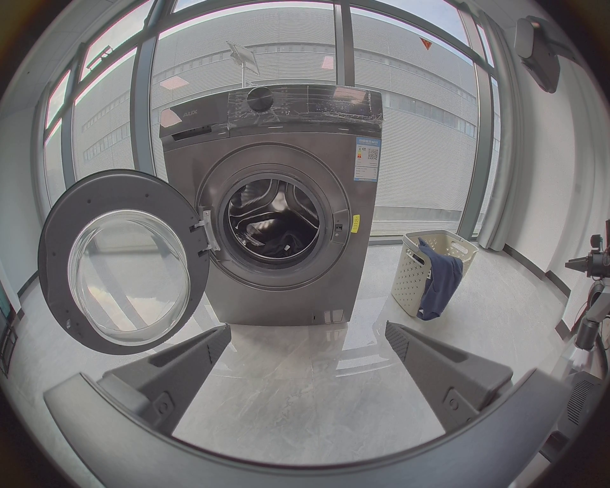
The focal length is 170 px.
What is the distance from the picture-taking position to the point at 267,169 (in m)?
0.387

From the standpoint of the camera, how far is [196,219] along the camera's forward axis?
389mm

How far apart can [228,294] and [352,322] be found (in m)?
0.544

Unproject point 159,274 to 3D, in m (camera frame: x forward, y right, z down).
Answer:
(0.297, -0.328, 0.070)

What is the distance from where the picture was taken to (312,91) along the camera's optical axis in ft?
0.961

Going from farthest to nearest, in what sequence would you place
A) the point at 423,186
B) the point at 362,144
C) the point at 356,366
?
the point at 423,186
the point at 356,366
the point at 362,144

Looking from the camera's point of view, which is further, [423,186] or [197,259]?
[423,186]

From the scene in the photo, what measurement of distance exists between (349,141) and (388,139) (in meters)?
1.004

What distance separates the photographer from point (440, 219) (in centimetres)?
138.0

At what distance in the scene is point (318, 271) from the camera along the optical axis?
536mm

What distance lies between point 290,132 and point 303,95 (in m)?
0.094

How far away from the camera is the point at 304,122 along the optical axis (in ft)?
1.069

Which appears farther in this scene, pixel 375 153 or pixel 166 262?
pixel 375 153

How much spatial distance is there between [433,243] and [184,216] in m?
1.116

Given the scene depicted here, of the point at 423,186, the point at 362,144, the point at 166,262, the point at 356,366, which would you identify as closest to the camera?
the point at 166,262

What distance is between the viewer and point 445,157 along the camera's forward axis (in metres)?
1.083

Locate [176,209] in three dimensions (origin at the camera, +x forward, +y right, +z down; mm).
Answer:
(334, -310, -82)

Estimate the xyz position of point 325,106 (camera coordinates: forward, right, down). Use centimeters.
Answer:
(30.6, 4.9, -31.0)

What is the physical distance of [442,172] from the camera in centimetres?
115.1

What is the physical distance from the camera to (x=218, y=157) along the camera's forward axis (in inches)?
14.05

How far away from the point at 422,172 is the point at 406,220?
0.444 m

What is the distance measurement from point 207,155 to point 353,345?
81.7cm

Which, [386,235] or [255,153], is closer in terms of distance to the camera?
[255,153]
